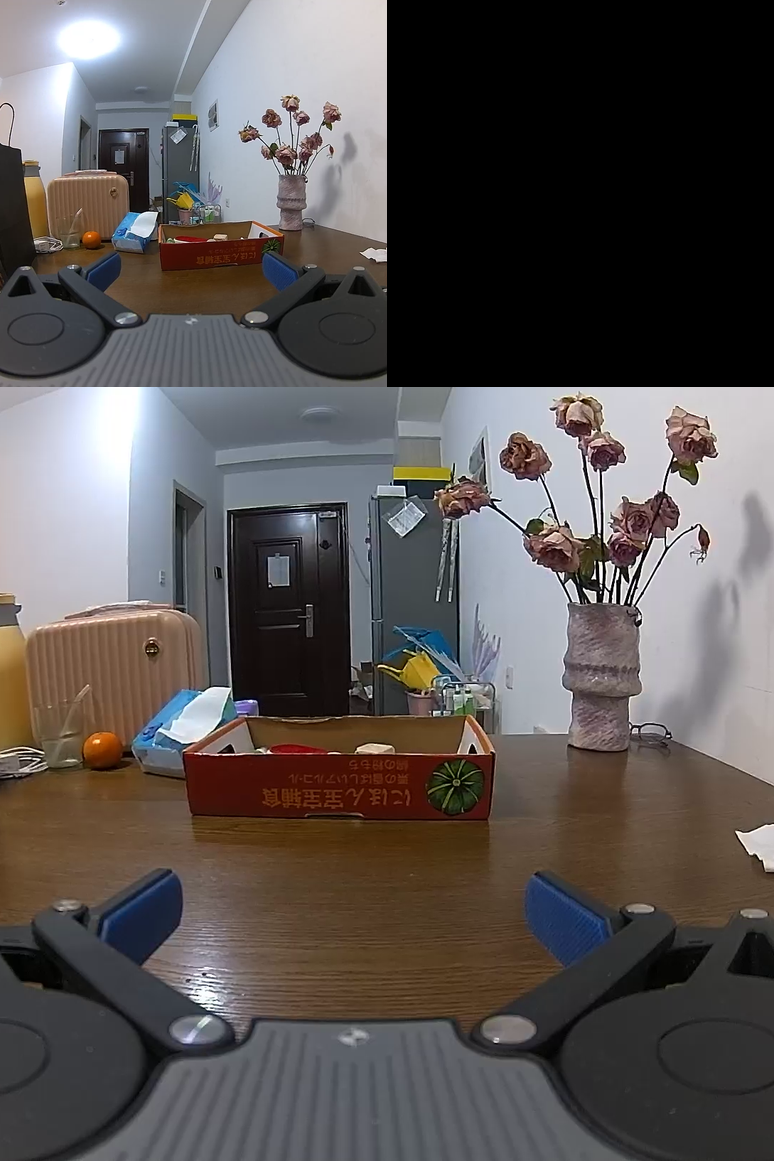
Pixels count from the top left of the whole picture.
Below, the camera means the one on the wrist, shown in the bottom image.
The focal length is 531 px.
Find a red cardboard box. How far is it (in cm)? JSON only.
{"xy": [340, 795], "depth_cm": 54.1}
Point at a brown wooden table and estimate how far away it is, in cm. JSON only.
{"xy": [355, 913], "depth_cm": 36.8}
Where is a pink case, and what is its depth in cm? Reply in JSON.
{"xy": [116, 664], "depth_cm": 79.2}
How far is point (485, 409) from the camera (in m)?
2.133
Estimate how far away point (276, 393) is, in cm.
324.1
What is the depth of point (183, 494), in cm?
363.1
